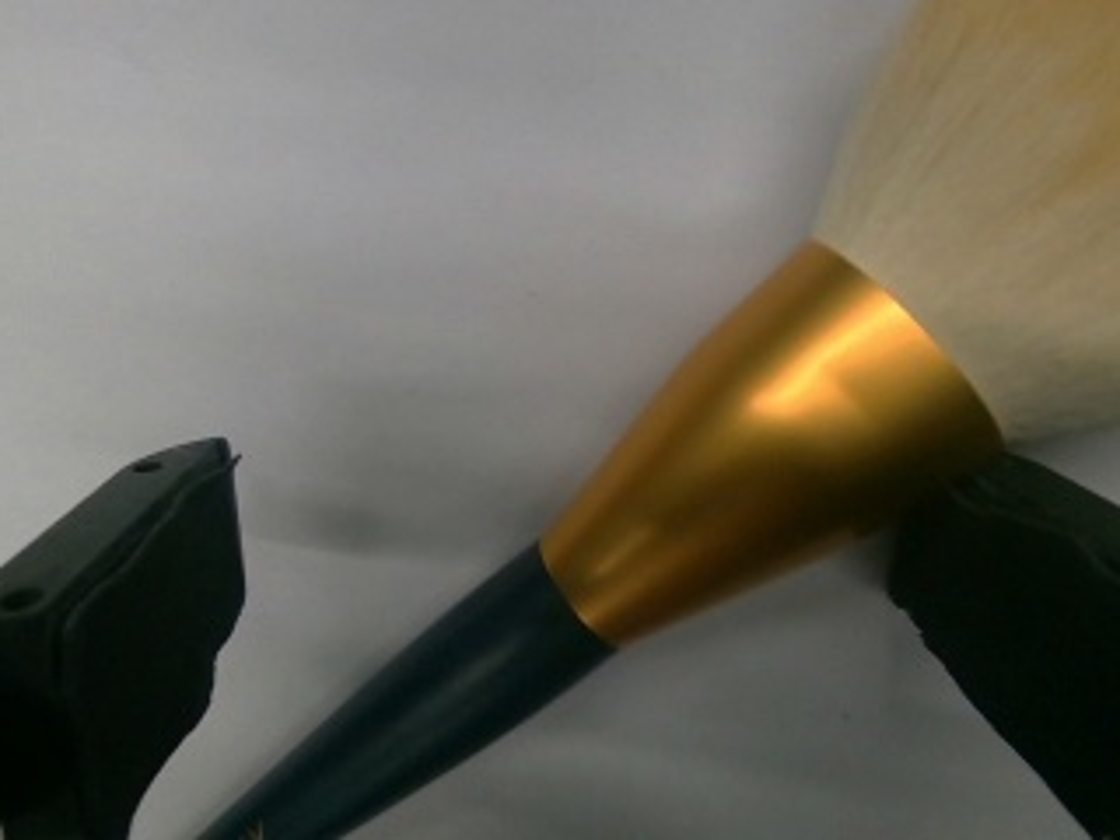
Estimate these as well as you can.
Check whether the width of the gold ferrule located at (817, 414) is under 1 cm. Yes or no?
No.
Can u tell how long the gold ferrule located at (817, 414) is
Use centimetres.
5 cm.
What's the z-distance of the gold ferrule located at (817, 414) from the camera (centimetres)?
8 cm.
